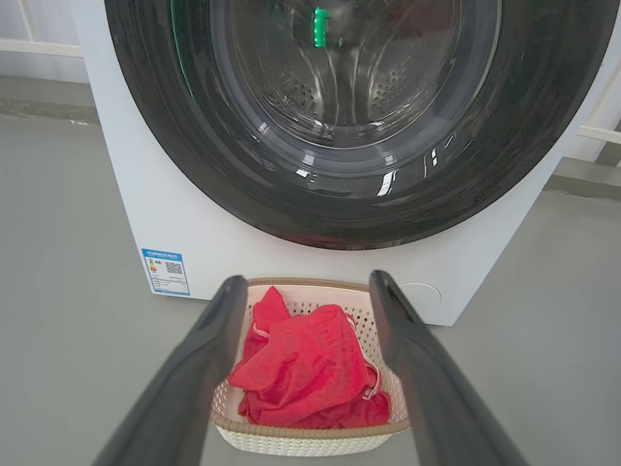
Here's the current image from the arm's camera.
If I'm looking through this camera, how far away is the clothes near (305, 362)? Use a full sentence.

Relative to the camera, the clothes near (305, 362) sits at a depth of 351 mm.

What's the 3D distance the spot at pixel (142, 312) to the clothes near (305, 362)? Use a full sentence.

The real-world distance between the spot at pixel (142, 312) and the clothes near (305, 362) is approximately 348 mm.

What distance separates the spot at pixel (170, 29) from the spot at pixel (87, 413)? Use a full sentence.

The Euclidean distance from the spot at pixel (170, 29) to the spot at pixel (87, 413) measures 484 mm.

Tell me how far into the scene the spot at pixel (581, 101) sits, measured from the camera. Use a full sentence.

The distance from the camera to the spot at pixel (581, 101) is 279 mm.

